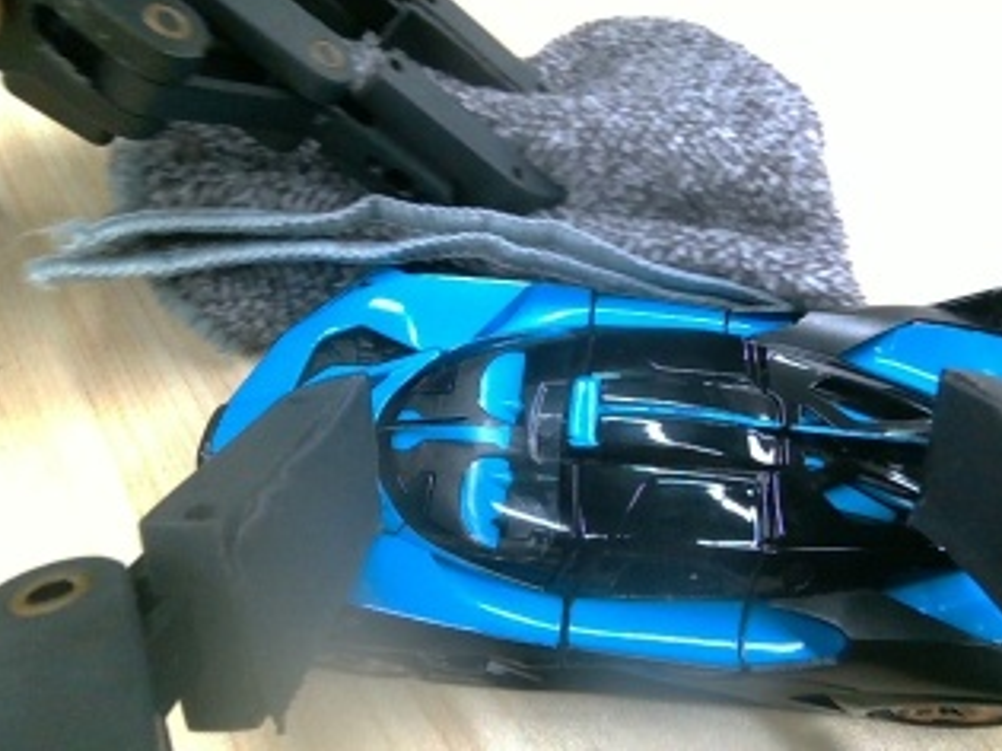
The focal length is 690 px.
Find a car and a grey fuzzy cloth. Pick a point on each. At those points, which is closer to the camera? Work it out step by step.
Car: at (647, 488), depth ~ 9.6 cm
Grey fuzzy cloth: at (669, 128), depth ~ 12.8 cm
Depths: 9.6 < 12.8
Answer: car
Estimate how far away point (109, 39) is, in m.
0.086
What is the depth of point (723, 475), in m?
0.096
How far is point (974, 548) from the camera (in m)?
0.077
